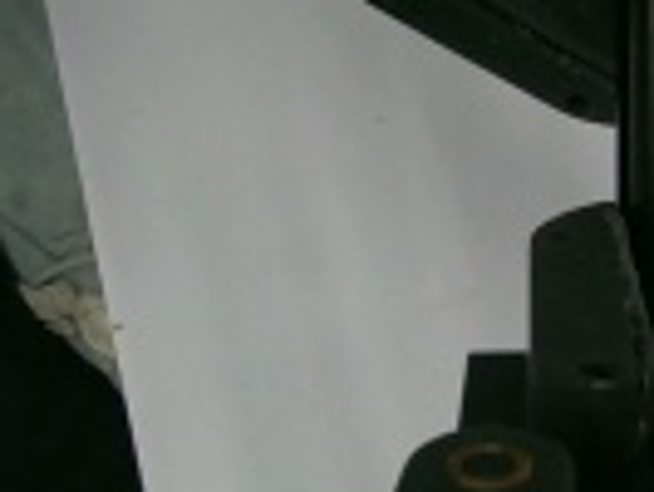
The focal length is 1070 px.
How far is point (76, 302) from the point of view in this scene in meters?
0.328

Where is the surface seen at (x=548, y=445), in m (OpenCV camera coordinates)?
(0.015, 0.013, 0.070)

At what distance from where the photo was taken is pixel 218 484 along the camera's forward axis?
0.209m

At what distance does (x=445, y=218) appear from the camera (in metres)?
0.194

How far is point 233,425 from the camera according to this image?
0.209 metres

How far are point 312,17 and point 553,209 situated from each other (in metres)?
0.061

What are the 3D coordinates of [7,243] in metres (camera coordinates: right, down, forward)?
(-0.090, -0.001, 0.338)

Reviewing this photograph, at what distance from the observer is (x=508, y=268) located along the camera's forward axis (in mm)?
188

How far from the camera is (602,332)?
0.078m

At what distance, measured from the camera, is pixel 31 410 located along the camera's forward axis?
31.5 cm

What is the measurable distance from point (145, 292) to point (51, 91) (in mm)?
144

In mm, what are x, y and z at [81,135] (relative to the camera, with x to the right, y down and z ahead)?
(-47, -22, 228)

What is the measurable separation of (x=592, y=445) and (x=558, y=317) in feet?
0.038

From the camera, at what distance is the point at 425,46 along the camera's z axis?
0.199m

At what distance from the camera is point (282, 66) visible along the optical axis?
0.211 meters

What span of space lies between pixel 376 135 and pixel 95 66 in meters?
0.063
